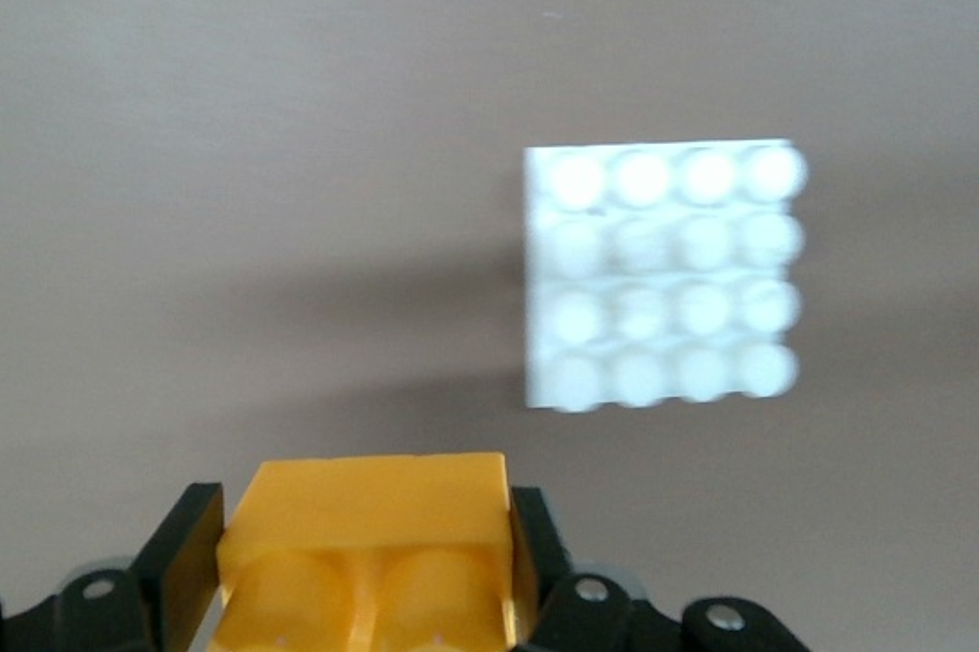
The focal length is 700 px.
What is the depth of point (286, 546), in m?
0.142
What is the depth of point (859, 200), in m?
0.350
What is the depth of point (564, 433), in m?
0.354
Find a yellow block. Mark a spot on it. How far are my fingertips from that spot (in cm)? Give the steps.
Where the fingertips would meet: pixel (366, 517), depth ≈ 16.4 cm
Yellow block: pixel (370, 561), depth ≈ 14.1 cm
Ahead = object depth − fingertip depth = 14.1 − 16.4 = -2.3 cm
Right of the fingertips ≈ 0.2 cm
Down from the fingertips ≈ 0.0 cm
Distance = √(ahead² + right² + down²) = √((-2.3)² + 0.2² + 0.0²) = 2.3 cm
